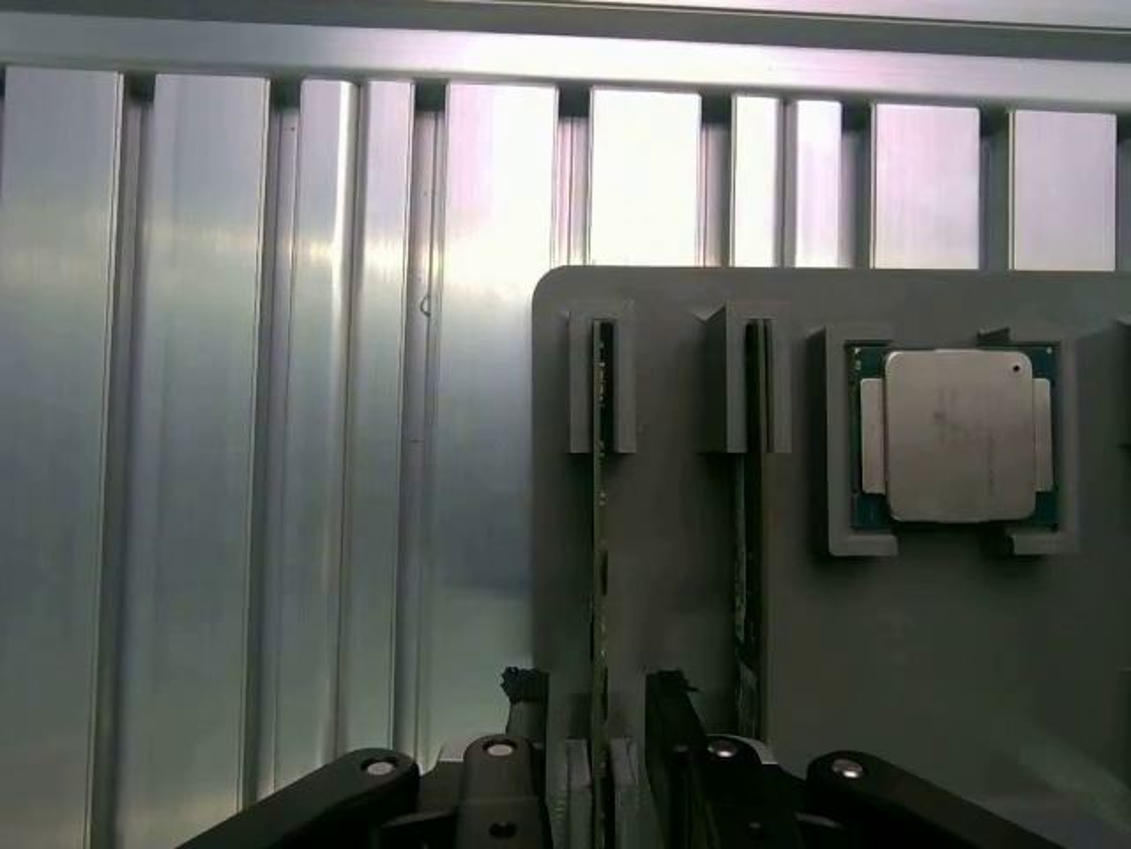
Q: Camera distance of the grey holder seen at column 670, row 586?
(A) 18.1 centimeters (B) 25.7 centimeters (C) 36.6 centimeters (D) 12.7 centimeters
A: A
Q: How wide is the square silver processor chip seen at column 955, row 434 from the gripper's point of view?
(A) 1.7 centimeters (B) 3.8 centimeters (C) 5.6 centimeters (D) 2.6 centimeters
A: B
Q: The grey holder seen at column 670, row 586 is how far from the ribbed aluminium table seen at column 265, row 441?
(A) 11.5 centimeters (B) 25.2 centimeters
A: A
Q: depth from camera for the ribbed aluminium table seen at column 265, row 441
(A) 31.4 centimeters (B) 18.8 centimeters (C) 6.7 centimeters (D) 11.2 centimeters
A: B
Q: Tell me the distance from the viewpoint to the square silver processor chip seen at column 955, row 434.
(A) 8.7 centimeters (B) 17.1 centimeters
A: B
